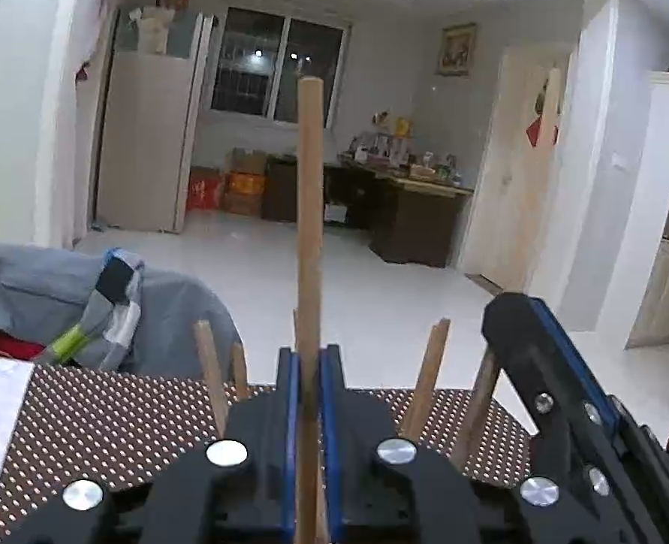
Given the point at (x=227, y=165) and the dotted brown mat at (x=120, y=418), return the one farther from the camera.
point at (x=227, y=165)
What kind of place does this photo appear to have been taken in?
It appears to be a room inside a home, with a pale, shiny floor.
How far does the camera sit from the point at (x=580, y=312)? In feet, please. Just the number.
9.4
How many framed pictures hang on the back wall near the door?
One
What's the 3D distance the dotted brown mat at (x=120, y=418) to the point at (x=580, y=312)? In feet, please. Just the number.
10.2
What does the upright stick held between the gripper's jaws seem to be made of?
Wood
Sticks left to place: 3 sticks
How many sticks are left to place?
3 sticks
